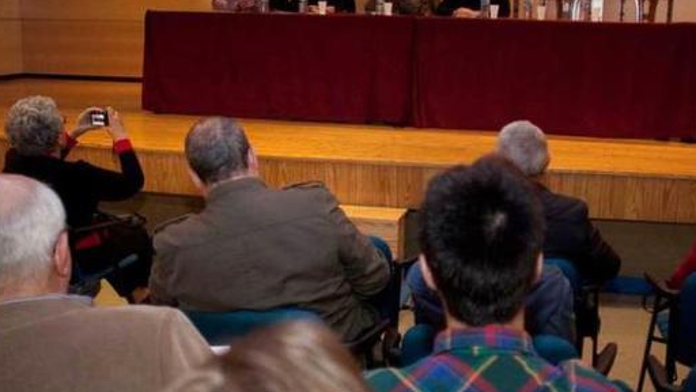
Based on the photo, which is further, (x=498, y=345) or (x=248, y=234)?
(x=248, y=234)

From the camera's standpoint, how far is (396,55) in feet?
19.0

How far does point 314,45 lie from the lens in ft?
19.4

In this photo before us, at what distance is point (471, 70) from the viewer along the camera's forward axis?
566cm

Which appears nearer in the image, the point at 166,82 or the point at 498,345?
the point at 498,345

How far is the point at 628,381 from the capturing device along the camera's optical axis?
10.7ft

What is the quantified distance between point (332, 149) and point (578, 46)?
1.74 m

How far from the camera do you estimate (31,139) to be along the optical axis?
3.39m

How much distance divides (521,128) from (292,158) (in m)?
1.93

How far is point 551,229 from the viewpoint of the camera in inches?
112

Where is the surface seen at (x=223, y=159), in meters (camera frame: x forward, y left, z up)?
(2.67, 0.37, 0.11)

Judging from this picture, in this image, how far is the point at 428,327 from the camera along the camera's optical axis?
2.06 metres

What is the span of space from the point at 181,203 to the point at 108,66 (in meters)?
5.53

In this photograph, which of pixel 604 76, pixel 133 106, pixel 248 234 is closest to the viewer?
pixel 248 234

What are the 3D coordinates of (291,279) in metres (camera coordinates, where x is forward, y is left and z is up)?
(2.42, 0.16, -0.24)

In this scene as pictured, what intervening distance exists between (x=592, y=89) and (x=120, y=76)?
6.04 m

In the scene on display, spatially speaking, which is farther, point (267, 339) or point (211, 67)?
point (211, 67)

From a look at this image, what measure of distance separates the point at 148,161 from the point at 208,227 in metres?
2.51

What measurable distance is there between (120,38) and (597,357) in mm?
8449

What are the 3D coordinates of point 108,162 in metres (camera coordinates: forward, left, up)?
(5.01, 1.35, 0.18)

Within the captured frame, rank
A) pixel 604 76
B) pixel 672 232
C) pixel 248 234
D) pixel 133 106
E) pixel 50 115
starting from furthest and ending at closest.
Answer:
pixel 133 106, pixel 604 76, pixel 672 232, pixel 50 115, pixel 248 234

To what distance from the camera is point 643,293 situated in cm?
425

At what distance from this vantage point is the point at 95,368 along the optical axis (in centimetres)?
144
